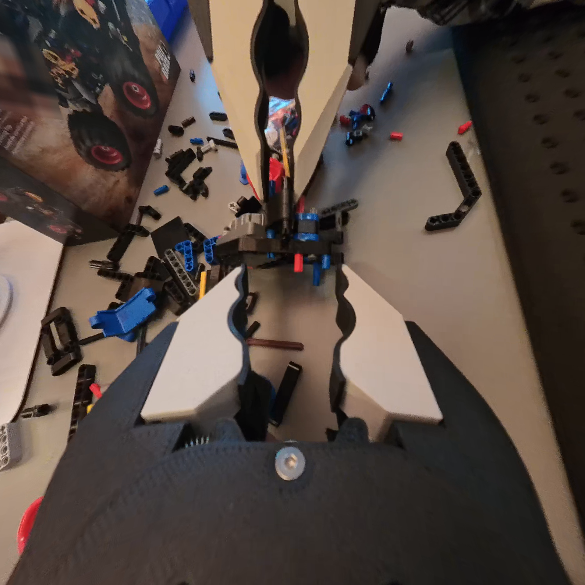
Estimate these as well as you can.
Do you think the point at <256, 81> or the point at <124, 400> is closer to the camera? the point at <124, 400>
Check whether the point at <227, 244> lies at a greater depth than the point at <570, 49>. (Y/N) N
How long would a straight line from the point at <270, 210> to the point at <570, 49> be? about 10.3 inches
the point at <65, 31> vs the point at <270, 210>, which is further away the point at <65, 31>
How far is the point at <241, 471> from where the picture was taken? about 1.9 inches
